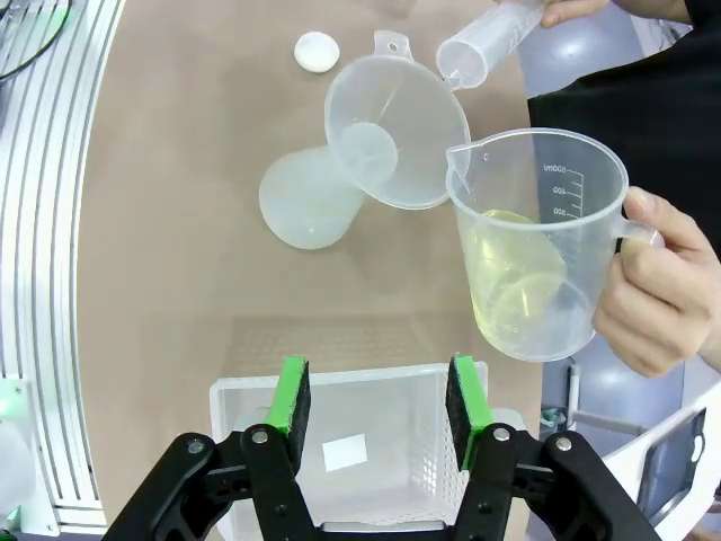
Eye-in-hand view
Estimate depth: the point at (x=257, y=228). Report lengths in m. 0.409 meters
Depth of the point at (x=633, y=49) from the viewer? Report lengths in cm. 241.8 centimeters
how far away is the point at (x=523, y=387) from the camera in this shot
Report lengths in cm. 54.3 centimeters
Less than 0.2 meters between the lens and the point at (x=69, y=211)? nope
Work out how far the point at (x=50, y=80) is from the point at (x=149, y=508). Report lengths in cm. 65.0 centimeters
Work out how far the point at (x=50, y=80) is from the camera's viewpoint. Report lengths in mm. 426 millimeters
